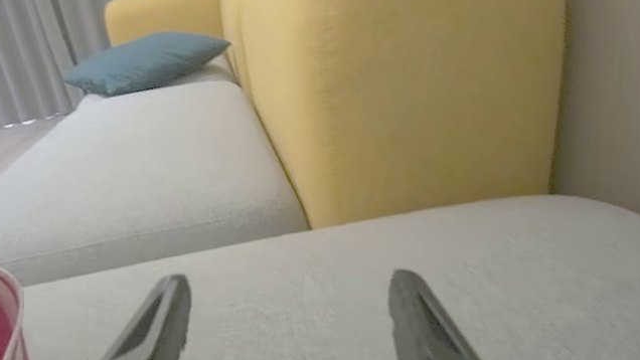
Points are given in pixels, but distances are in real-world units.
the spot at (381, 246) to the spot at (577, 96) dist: 34.2 centimeters
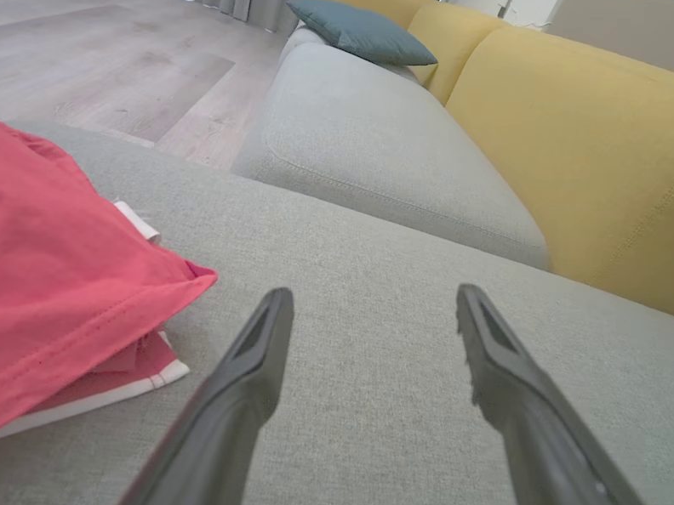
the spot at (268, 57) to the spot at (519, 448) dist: 291.5 centimeters
